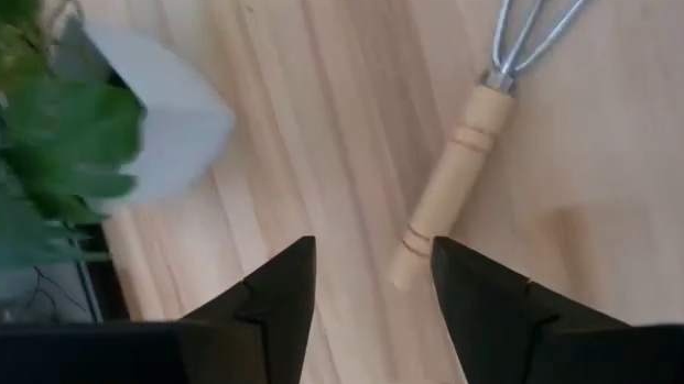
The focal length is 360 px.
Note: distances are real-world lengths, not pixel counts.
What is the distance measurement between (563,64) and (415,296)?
121 mm

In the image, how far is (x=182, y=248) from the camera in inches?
9.76

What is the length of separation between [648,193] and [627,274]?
33mm

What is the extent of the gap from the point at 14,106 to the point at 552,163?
0.190m

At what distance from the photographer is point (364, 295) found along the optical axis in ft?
0.626

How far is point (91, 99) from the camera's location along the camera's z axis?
0.361 feet

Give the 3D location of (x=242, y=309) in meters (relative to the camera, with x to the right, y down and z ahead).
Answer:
(-0.018, 0.021, 0.064)

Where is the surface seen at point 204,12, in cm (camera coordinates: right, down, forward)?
(-8.1, -10.6, 21.0)

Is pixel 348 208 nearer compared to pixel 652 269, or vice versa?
pixel 652 269

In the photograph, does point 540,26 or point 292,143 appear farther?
point 292,143

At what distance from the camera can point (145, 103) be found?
0.476ft

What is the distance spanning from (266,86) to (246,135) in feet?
0.102

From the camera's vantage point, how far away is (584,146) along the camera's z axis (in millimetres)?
139

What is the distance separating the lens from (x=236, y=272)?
229 mm

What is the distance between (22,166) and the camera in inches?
4.50

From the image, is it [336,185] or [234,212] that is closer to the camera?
[336,185]

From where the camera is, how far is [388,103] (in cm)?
17.0
